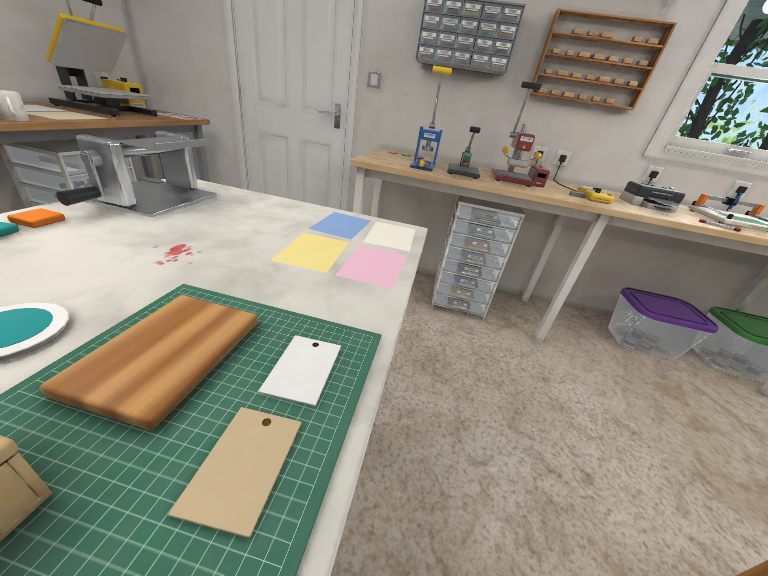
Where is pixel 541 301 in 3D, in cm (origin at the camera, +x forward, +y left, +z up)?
(235.5, -122.2, -10.5)

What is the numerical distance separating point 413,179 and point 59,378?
5.122 feet

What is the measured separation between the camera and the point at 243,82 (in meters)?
2.093

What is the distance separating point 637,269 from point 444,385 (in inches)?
67.74

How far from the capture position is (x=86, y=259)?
0.464 metres

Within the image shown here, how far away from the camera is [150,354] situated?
0.306m

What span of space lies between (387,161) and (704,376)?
2293mm

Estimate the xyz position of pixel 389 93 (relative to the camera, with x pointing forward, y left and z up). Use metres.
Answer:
(1.933, -0.035, 1.239)

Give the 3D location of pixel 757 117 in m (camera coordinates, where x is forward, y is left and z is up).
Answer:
(4.084, -5.024, 2.294)

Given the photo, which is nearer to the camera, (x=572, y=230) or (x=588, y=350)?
(x=588, y=350)

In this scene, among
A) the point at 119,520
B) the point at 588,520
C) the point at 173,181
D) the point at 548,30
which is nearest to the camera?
the point at 119,520

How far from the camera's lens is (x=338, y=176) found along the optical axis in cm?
226.6

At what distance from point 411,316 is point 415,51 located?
1.592 metres

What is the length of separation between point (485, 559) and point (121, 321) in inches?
45.10

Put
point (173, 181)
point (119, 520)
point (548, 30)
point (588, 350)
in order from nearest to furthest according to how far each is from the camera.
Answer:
point (119, 520), point (173, 181), point (548, 30), point (588, 350)

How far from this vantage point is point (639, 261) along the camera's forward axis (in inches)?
82.55

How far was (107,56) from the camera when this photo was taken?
66.89 inches

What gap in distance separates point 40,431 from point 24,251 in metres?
0.382

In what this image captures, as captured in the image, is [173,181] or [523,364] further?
[523,364]

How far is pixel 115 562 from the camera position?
188 millimetres

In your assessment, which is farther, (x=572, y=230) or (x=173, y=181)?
(x=572, y=230)

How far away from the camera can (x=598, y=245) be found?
2104mm

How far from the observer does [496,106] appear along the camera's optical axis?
6.058ft
